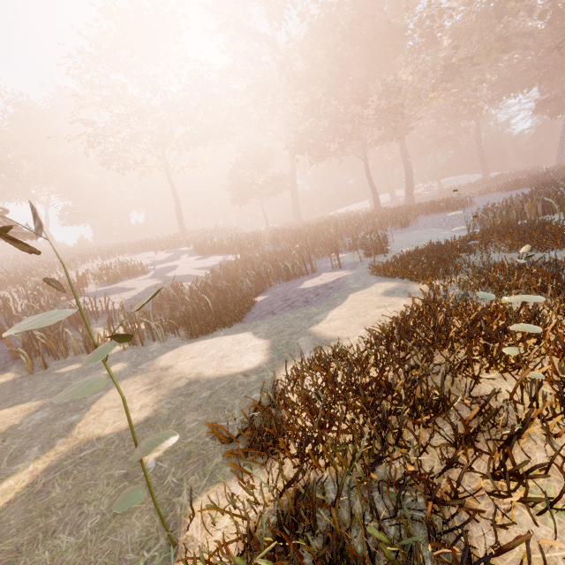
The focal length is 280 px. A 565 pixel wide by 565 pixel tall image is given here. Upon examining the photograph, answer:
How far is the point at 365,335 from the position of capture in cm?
545

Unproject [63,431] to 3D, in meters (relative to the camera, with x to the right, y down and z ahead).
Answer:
(-4.14, 2.81, 5.33)

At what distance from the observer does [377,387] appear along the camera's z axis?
3832 millimetres

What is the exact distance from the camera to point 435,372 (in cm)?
371

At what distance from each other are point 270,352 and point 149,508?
3525 millimetres

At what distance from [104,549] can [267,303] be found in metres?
8.57

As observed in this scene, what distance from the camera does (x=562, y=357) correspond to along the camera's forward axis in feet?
11.6

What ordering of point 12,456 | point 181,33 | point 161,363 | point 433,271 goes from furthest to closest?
point 181,33, point 433,271, point 161,363, point 12,456

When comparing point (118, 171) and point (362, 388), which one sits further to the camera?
point (118, 171)

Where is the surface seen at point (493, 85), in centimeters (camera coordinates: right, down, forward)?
(3275, -3069, 4394)

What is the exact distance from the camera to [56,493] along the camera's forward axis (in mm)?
3689

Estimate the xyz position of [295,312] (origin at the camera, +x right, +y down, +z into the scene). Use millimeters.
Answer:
(399, 923, 8812)

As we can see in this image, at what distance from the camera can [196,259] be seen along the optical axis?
2427 centimetres

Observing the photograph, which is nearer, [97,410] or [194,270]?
[97,410]

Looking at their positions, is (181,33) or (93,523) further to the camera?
(181,33)

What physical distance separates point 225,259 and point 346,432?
2118 cm

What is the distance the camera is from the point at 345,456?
2820mm

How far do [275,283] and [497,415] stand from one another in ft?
40.4

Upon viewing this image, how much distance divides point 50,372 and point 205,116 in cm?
3307

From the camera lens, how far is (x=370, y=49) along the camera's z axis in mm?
32812

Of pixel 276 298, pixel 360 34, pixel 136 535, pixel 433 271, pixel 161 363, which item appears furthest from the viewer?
pixel 360 34

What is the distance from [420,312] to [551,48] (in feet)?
165

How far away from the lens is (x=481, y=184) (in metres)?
50.3
